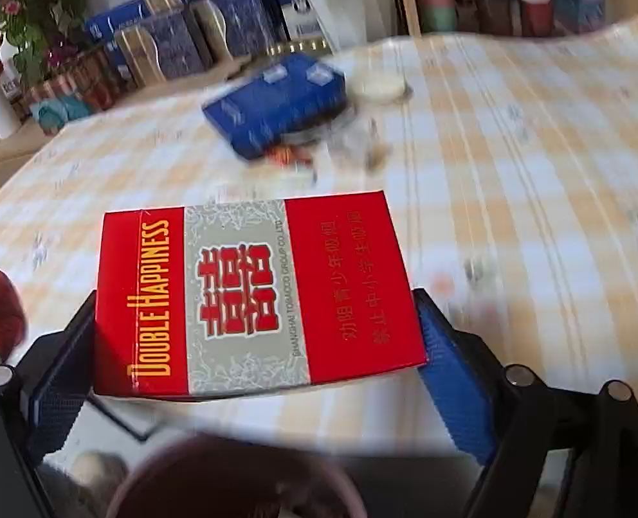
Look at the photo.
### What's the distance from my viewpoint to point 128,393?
roughly 3.4 inches

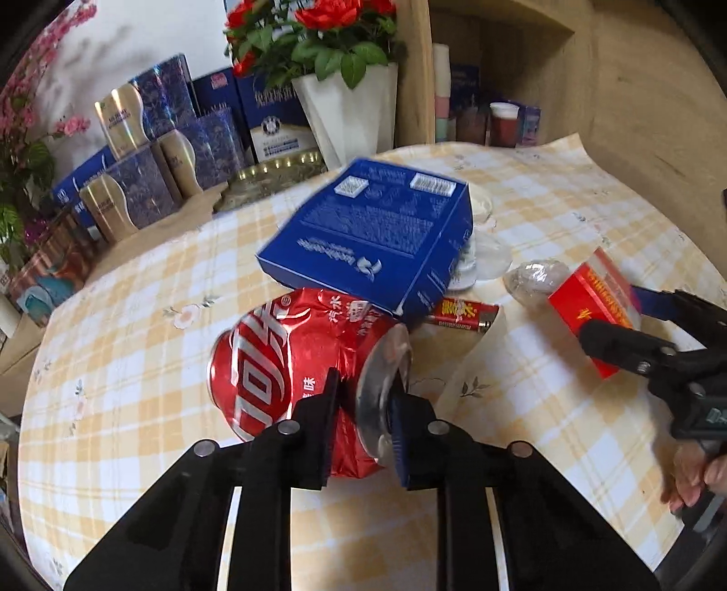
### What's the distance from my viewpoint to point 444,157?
roughly 15.8 inches

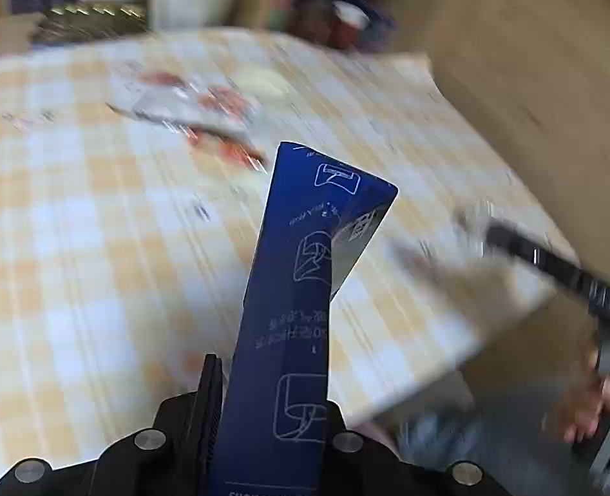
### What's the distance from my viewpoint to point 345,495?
roughly 2.7 inches

